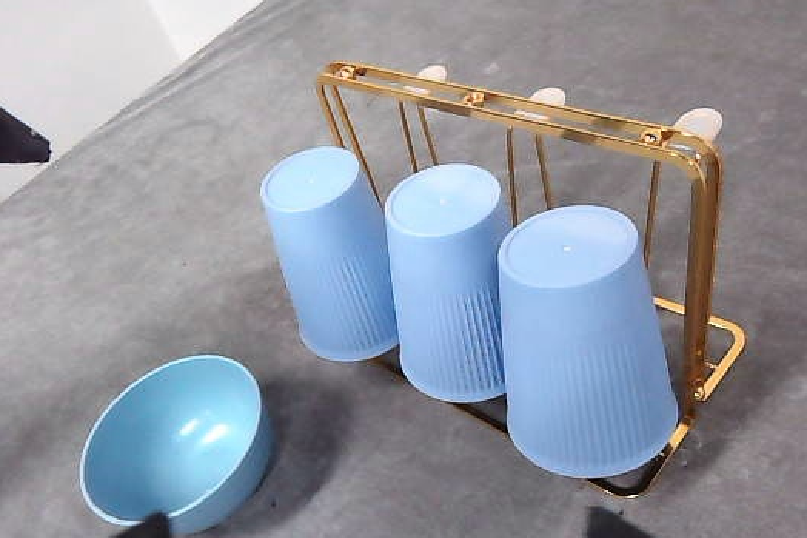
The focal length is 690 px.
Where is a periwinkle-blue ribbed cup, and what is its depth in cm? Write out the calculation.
Position in the image: (590, 398)
Edges: (546, 212), (605, 475)
Apparent size = √((605 - 546)² + (475 - 212)²) = 270 px
True size ≈ 12.3 cm
Distance from the camera = focal length · true size / apparent size = 690 · 12.3 / 270 = 31.4 cm
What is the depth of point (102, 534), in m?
0.464
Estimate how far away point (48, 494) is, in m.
0.504
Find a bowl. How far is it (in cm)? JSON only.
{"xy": [179, 446], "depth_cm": 47.2}
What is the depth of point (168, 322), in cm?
58.3
